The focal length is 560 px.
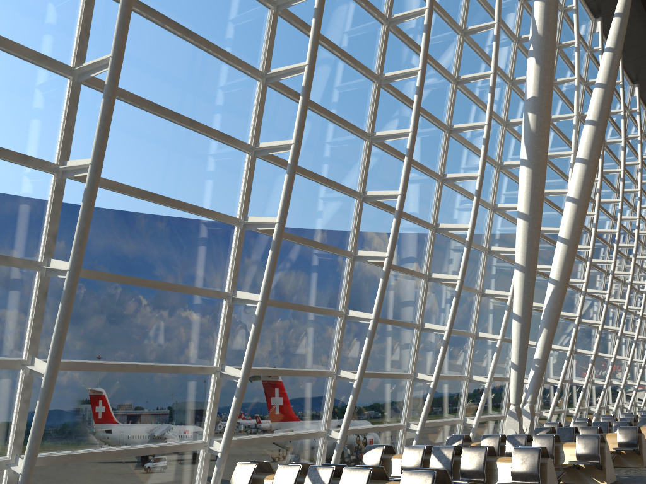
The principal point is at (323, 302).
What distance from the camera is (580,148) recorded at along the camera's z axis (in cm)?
1480

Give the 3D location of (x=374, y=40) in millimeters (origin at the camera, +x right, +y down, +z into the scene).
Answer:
(953, -4857, 10312)

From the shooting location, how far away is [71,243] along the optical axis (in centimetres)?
654

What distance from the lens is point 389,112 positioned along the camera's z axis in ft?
35.6

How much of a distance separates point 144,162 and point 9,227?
72.8 inches

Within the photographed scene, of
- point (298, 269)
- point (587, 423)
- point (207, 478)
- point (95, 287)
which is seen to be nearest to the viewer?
point (95, 287)

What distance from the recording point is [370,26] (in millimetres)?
10196

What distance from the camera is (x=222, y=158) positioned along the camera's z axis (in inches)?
316

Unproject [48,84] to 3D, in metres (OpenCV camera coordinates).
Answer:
(-3.05, -2.42, 6.19)

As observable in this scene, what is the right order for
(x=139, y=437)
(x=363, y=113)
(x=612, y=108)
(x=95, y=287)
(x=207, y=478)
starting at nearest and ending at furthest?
(x=95, y=287) < (x=139, y=437) < (x=207, y=478) < (x=363, y=113) < (x=612, y=108)

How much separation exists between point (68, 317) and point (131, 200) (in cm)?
191

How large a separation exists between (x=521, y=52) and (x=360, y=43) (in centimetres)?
706

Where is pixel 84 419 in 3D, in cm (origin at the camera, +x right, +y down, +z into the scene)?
(-295, 145, 686)

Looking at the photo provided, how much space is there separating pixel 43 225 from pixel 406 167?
5.95m

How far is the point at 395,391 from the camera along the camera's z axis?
39.2ft

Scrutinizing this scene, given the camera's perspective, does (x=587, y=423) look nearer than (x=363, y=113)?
No

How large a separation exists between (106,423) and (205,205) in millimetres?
3207

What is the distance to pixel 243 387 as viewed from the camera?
25.8 ft

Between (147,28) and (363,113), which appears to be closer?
(147,28)

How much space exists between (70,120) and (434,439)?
1053 centimetres

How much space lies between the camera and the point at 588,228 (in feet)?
66.6

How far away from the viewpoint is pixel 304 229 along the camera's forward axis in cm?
941

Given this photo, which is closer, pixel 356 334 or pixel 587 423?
pixel 356 334
